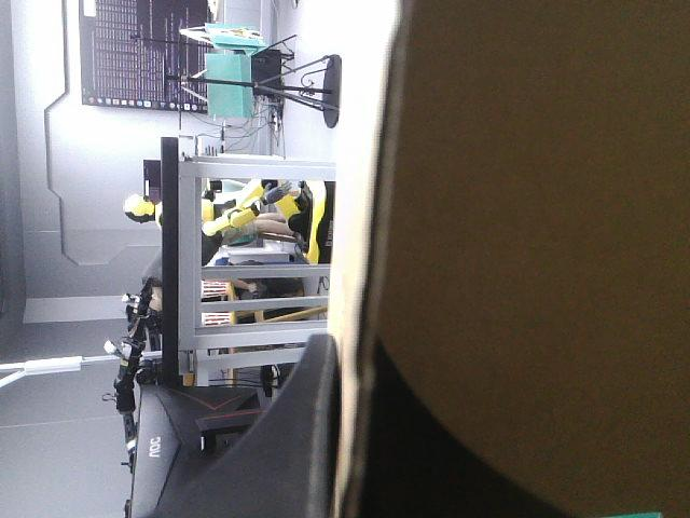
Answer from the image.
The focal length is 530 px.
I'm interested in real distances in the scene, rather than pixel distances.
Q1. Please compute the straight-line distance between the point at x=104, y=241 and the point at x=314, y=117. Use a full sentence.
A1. Going straight from the point at x=104, y=241 to the point at x=314, y=117 covers 2.47 m.

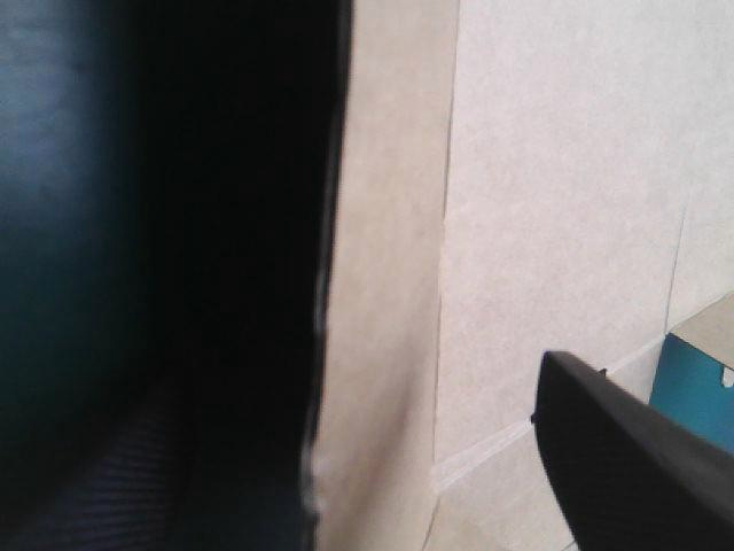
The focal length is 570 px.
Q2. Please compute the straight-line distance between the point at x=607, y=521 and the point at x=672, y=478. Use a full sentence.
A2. Going straight from the point at x=607, y=521 to the point at x=672, y=478 covers 0.02 m.

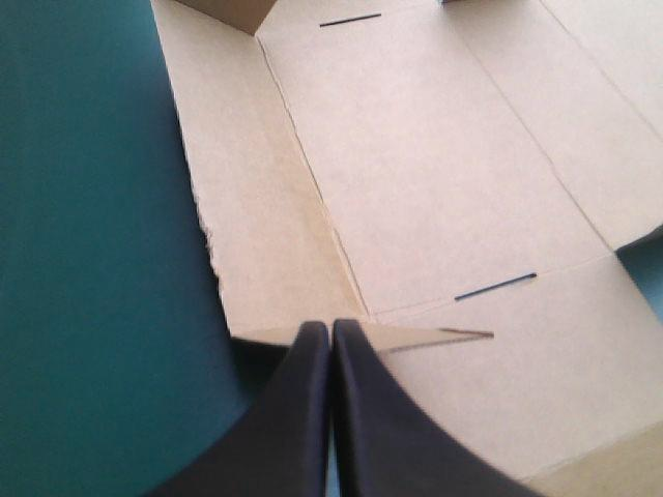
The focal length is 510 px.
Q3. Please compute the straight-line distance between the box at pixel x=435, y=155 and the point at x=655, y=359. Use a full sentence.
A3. Going straight from the box at pixel x=435, y=155 to the point at x=655, y=359 covers 0.19 m.

